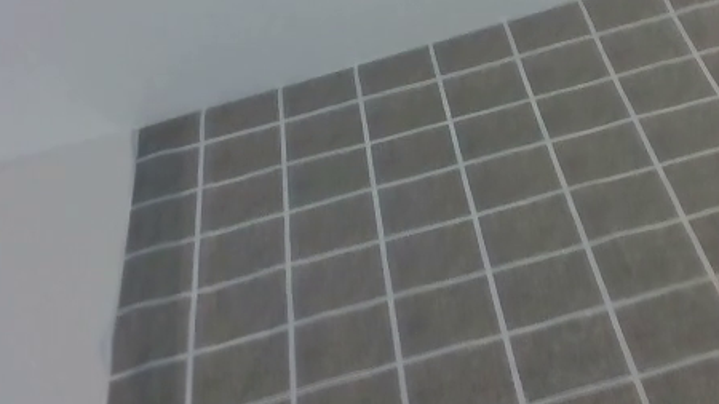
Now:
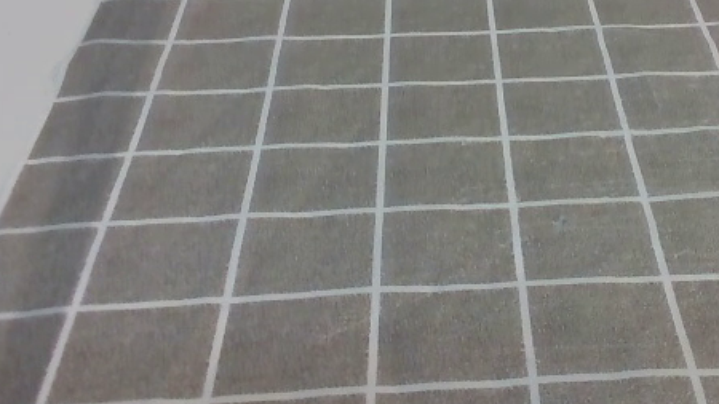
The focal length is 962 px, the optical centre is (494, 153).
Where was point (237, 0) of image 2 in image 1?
[242, 231]
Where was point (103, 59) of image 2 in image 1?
[140, 326]
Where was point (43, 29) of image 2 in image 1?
[81, 303]
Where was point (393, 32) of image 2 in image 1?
[386, 237]
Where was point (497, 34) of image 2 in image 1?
[477, 218]
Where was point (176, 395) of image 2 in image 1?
out of view
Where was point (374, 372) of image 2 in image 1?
out of view
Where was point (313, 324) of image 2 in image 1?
out of view
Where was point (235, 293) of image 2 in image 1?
out of view
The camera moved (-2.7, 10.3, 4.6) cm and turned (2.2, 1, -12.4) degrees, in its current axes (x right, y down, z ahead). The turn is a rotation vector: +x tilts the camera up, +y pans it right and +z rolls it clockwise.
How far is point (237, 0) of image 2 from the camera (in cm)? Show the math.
In image 1: (242, 231)
Lens distortion: small
With the camera's turn undone = (242, 231) rotated by (-2.2, -1, 12.4) degrees = (208, 210)
Disparity in y = 210 - 0 = 210 px
Pixels from centre = 210 - 153 = 57 px
Depth = (focal length * move down - pixels from centre * move ahead) / disparity = (962 * 10.3 - 57 * 4.6) / 210 = (9908.6 - 262.2) / 210 = 9646.4 / 210 = 45.9 cm
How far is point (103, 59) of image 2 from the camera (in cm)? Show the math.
In image 1: (140, 326)
Lens distortion: small
With the camera's turn undone = (140, 326) rotated by (-2.2, -1, 12.4) degrees = (85, 282)
Disparity in y = 282 - 59 = 223 px
Pixels from centre = 282 - 153 = 129 px
Depth = (focal length * move down - pixels from centre * move ahead) / disparity = (962 * 10.3 - 129 * 4.6) / 223 = (9908.6 - 593.4) / 223 = 9315.2 / 223 = 41.8 cm
